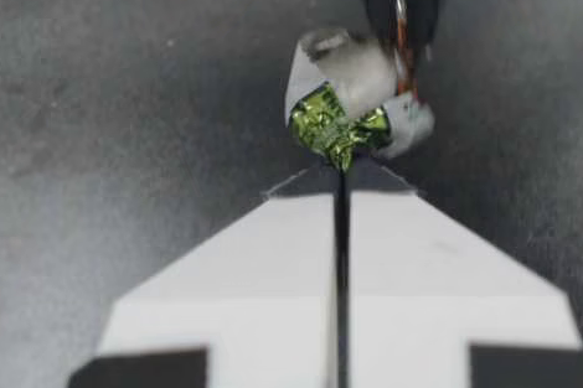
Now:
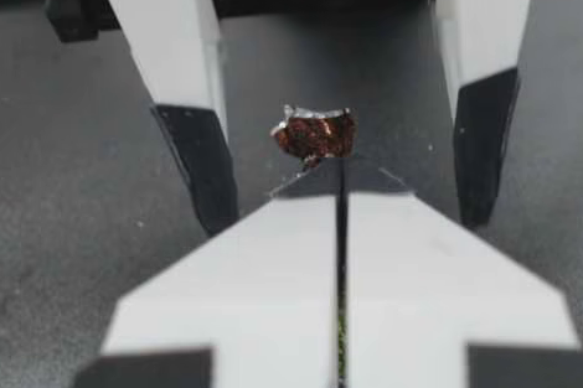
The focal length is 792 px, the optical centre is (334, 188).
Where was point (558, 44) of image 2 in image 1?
out of view
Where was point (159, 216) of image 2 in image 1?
[189, 35]
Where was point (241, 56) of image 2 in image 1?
out of view
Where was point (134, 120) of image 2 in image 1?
out of view
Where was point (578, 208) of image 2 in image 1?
out of view
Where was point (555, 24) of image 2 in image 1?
out of view
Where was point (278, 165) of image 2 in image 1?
out of view
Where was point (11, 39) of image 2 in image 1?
out of view
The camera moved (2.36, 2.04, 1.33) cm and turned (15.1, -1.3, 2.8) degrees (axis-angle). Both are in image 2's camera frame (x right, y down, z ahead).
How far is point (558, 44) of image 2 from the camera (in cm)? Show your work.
Match in image 1: out of view, so can't triangulate
Depth ≈ 48.1 cm
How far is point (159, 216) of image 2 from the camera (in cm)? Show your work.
Match in image 1: (189, 35)
Lens distortion: small
With the camera's turn undone = (189, 35) rotated by (-15.1, 1.3, -2.8) degrees = (207, 252)
Shift in x = 207 - 159 = 48 px
Pixels from centre = 207 - 334 = -127 px
Depth = (focal length * move right - pixels from centre * move ahead) / shift = (792 * 2.36 - (-127) * 1.33) / 48 = (1869.12 - (-168.91)) / 48 = 2038.03 / 48 = 42.5 cm
